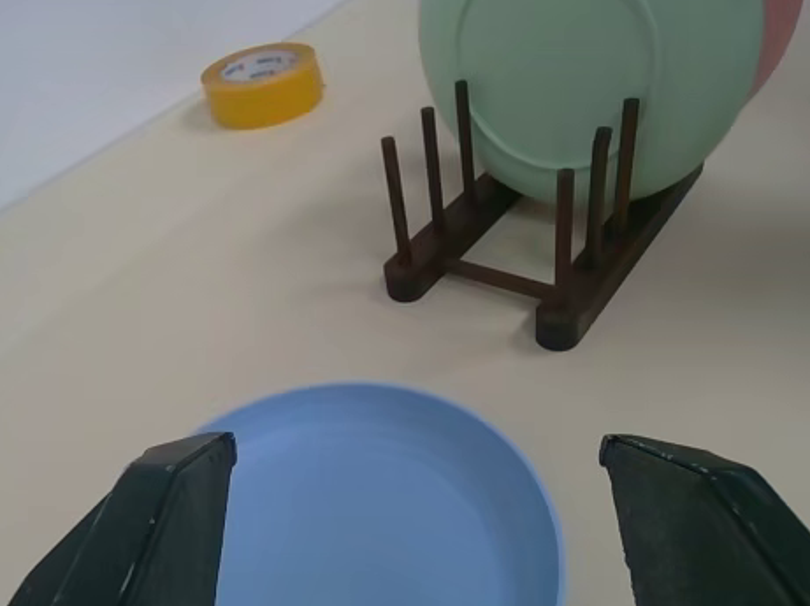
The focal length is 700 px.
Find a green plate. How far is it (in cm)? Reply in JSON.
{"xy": [550, 50], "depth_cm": 34.6}
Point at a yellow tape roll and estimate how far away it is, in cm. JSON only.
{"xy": [269, 85], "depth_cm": 59.1}
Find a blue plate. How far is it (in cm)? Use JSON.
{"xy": [390, 585], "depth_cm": 26.7}
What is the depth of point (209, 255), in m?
0.47
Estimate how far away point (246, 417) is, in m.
0.33
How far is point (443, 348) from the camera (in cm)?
36.5
